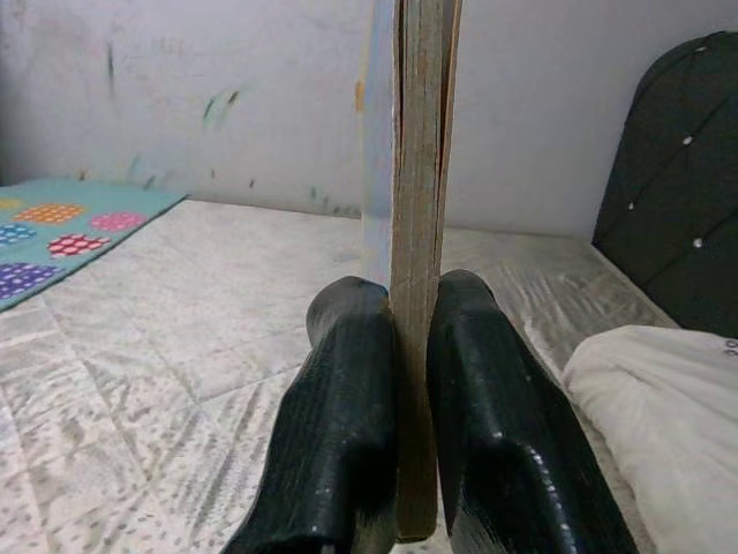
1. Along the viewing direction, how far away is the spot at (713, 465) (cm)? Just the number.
47
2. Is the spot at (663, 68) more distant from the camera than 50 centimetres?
Yes
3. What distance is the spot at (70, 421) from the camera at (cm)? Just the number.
60
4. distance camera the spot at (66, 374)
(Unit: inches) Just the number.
27
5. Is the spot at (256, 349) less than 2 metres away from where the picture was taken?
Yes
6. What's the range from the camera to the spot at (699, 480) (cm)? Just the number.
47
